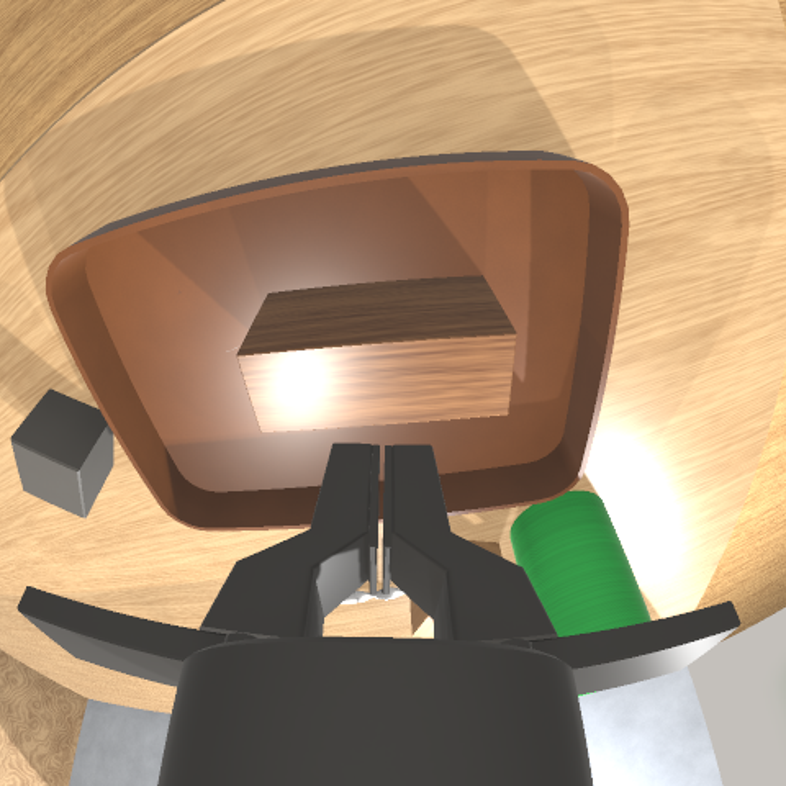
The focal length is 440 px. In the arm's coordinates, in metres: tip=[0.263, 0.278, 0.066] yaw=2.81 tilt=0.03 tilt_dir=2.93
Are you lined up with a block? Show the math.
Block: at (379, 354)
Going straight down, the gripper lands at: (379, 379)
Offset right in the image ≈ 0.000 m
Offset up in the image ≈ 0.009 m
Image right, in the arm's axes = (cos(yaw), sin(yaw)) = (cos(2.81), sin(2.81)) = (-0.946, 0.326)
Image up, in the arm's axes = (-sin(yaw), cos(yaw)) = (-0.326, -0.946)
Move = offset right × image right + offset up × image up = 0.000 × (-0.946, 0.326) + 0.009 × (-0.326, -0.946) = (-0.003, -0.009) m
New position = tip + move = (0.263, 0.278) + (-0.003, -0.009) = (0.260, 0.269) m
Length of the move = √((-0.003)² + (-0.009)²) = 0.009 m
Lined up (within 0.02 m)? 0.009 < 0.02, so yes
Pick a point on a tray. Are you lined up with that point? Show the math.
Tray: at (218, 269)
Going straight down, the gripper lands at: (379, 379)
Offset right in the image ≈ -0.064 m
Offset up in the image ≈ 0.019 m
Image right, in the arm's axes = (cos(yaw), sin(yaw)) = (cos(2.81), sin(2.81)) = (-0.946, 0.326)
Image up, in the arm's axes = (-sin(yaw), cos(yaw)) = (-0.326, -0.946)
Move = offset right × image right + offset up × image up = -0.064 × (-0.946, 0.326) + 0.019 × (-0.326, -0.946) = (0.054, -0.039) m
New position = tip + move = (0.263, 0.278) + (0.054, -0.039) = (0.317, 0.239) m
Length of the move = √(0.054² + (-0.039)²) = 0.067 m
Lined up (within 0.02 m)? 0.067 ≥ 0.02, so no
